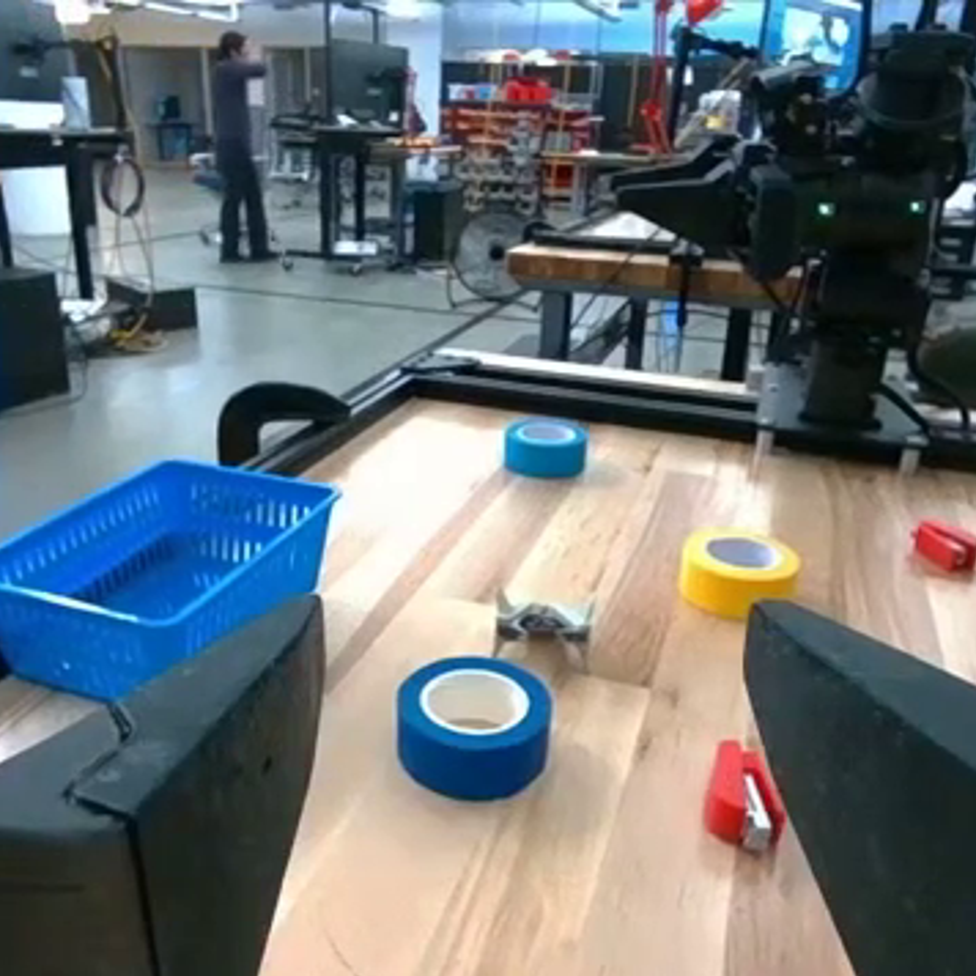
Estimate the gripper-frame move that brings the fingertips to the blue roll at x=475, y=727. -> left by 6 mm / down by 151 mm / forward by 209 mm
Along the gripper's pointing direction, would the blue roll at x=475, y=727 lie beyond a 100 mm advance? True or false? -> true
